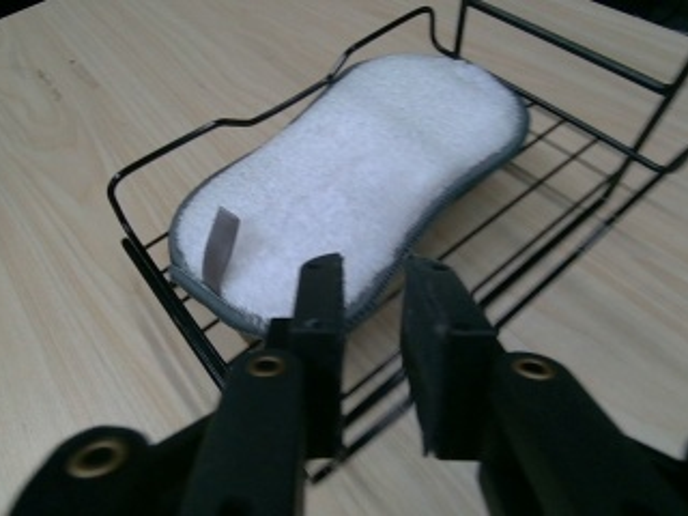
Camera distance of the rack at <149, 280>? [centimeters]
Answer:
17.9 cm
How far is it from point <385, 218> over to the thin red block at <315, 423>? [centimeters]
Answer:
thin red block not found
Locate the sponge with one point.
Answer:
<355, 183>
